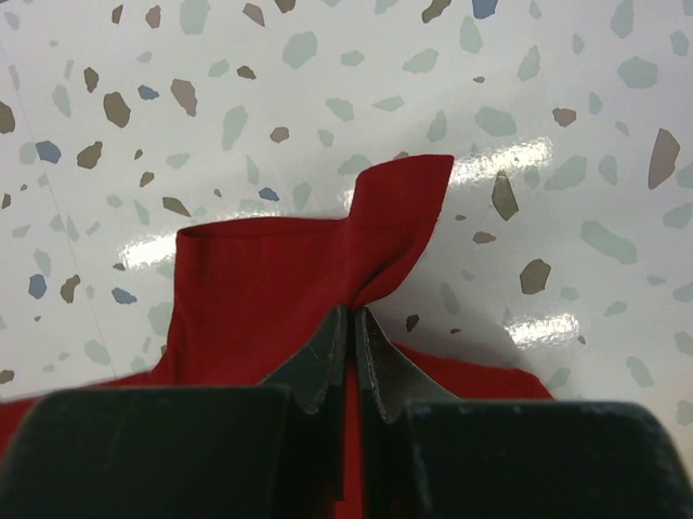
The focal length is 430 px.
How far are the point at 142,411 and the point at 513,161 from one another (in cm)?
21.0

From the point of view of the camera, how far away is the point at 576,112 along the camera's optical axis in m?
0.202

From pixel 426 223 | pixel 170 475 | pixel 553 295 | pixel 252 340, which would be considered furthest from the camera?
pixel 252 340

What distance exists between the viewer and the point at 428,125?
0.211m

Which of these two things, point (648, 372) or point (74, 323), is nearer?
point (648, 372)

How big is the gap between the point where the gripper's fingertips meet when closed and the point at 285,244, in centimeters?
8.9

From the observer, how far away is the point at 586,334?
220 millimetres

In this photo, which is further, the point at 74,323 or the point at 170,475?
the point at 74,323

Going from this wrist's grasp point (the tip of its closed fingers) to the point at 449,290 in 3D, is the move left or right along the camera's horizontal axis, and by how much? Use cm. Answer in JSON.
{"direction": "right", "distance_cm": 5.1}

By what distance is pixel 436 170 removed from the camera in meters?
0.203

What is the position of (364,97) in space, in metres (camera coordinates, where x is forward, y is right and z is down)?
(0.213, 0.005, -0.084)

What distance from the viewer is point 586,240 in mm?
212

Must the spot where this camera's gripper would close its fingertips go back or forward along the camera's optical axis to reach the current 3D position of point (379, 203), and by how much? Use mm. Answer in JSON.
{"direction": "forward", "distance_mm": 47}

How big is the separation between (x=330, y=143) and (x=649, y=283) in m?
0.176

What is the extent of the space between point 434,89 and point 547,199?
0.256 ft

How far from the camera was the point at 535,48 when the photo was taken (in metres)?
0.199

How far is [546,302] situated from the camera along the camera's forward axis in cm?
22.0

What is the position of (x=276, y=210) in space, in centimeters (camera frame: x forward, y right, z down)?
(22.9, -4.2, -3.0)

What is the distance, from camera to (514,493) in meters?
0.029

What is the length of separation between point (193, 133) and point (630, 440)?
0.780 feet

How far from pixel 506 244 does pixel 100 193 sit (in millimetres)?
225

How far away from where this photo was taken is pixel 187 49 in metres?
0.219

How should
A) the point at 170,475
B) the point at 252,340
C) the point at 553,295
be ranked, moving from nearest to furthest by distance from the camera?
the point at 170,475 < the point at 553,295 < the point at 252,340

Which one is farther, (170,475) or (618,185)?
(618,185)

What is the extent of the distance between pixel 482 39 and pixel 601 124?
0.070m

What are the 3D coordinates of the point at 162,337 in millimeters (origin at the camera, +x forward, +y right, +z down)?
(251, -114, 43)

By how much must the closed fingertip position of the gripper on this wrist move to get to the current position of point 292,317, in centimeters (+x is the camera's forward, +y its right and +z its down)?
(8.3, -3.2, 1.0)
